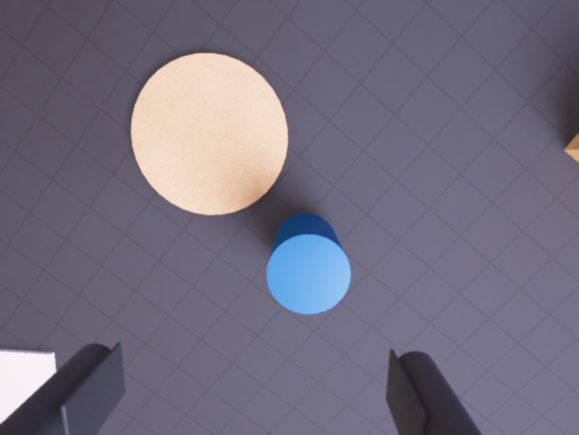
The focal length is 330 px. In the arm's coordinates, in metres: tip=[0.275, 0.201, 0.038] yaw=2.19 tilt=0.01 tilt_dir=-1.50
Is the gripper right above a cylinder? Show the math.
Cylinder: at (308, 265)
Going straight down, the gripper lands at: (272, 279)
Error right in the image ~ 0.017 m
Error up in the image ~ 0.007 m
Image right, in the arm's axes = (cos(yaw), sin(yaw)) = (cos(2.19), sin(2.19)) = (-0.580, 0.814)
Image up, in the arm's axes = (-sin(yaw), cos(yaw)) = (-0.814, -0.580)
Move = error right * image right + error up * image up = 0.017 * (-0.580, 0.814) + 0.007 * (-0.814, -0.580) = (-0.016, 0.010) m
New position = tip + move = (0.275, 0.201) + (-0.016, 0.010) = (0.259, 0.211) m
Distance to move = sqrt((-0.016)**2 + 0.010**2) = 0.019 m
Lined up (within 0.02 m)? 0.019 < 0.02, so yes
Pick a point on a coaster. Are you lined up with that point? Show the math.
Coaster: at (209, 133)
Going straight down, the gripper lands at: (272, 279)
Error right in the image ~ -0.043 m
Error up in the image ~ 0.072 m
Image right, in the arm's axes = (cos(yaw), sin(yaw)) = (cos(2.19), sin(2.19)) = (-0.580, 0.814)
Image up, in the arm's axes = (-sin(yaw), cos(yaw)) = (-0.814, -0.580)
Move = error right * image right + error up * image up = -0.043 * (-0.580, 0.814) + 0.072 * (-0.814, -0.580) = (-0.034, -0.077) m
New position = tip + move = (0.275, 0.201) + (-0.034, -0.077) = (0.241, 0.124) m
Distance to move = sqrt((-0.034)**2 + (-0.077)**2) = 0.084 m
Lined up (within 0.02 m)? 0.084 >= 0.02, so no
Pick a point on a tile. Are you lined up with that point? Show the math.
Tile: at (22, 376)
Going straight down, the gripper lands at: (272, 279)
Error right in the image ~ -0.183 m
Error up in the image ~ -0.099 m
Image right, in the arm's axes = (cos(yaw), sin(yaw)) = (cos(2.19), sin(2.19)) = (-0.580, 0.814)
Image up, in the arm's axes = (-sin(yaw), cos(yaw)) = (-0.814, -0.580)
Move = error right * image right + error up * image up = -0.183 * (-0.580, 0.814) + (-0.099) * (-0.814, -0.580) = (0.187, -0.092) m
New position = tip + move = (0.275, 0.201) + (0.187, -0.092) = (0.462, 0.109) m
Distance to move = sqrt(0.187**2 + (-0.092)**2) = 0.208 m
Lined up (within 0.02 m)? 0.208 >= 0.02, so no
